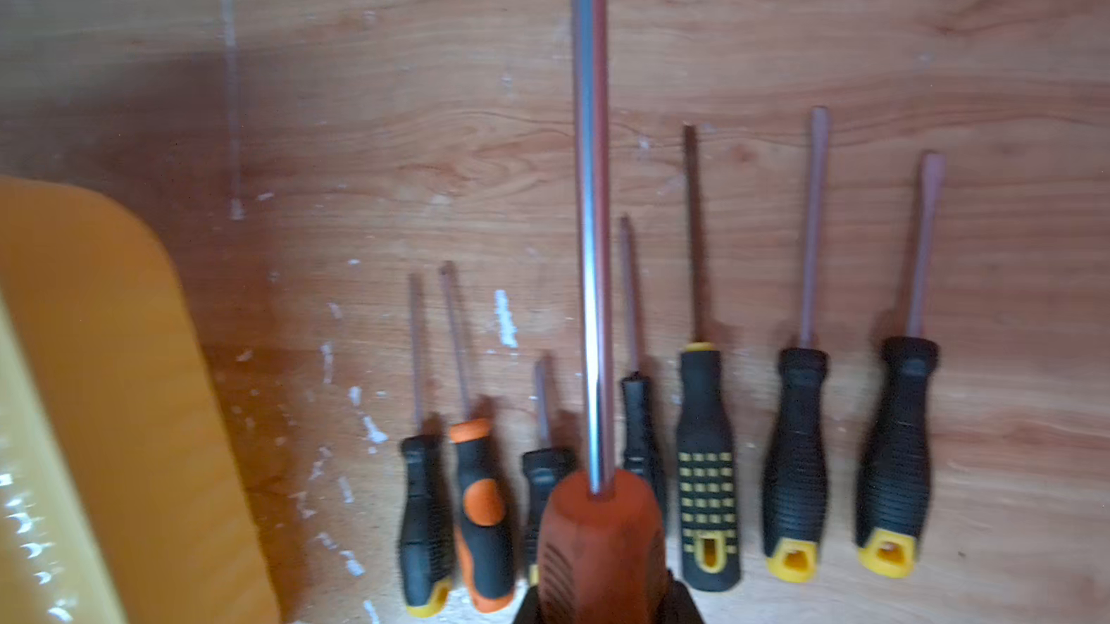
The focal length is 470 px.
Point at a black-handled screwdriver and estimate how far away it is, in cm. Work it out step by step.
Position in the image: (706, 484)
Edge pixels: (689, 125), (712, 591)
Span in pixels = √((712 - 689)² + (591 - 125)²) = 467 px
Real span ≈ 18.9 cm
Depth = focal length × real span / span in pixels = 470 × 18.9 / 467 = 19.0 cm
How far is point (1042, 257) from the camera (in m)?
0.193
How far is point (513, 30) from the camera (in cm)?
24.2
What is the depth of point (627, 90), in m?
0.229
